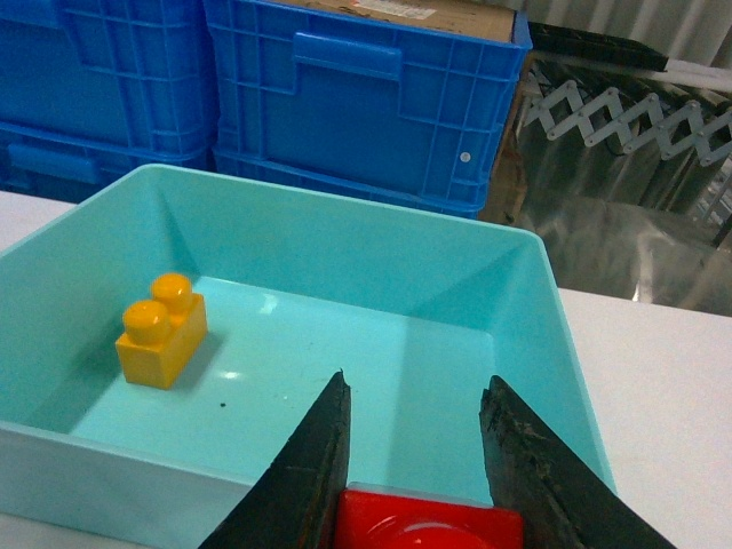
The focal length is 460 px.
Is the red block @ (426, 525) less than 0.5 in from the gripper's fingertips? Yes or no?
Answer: No.
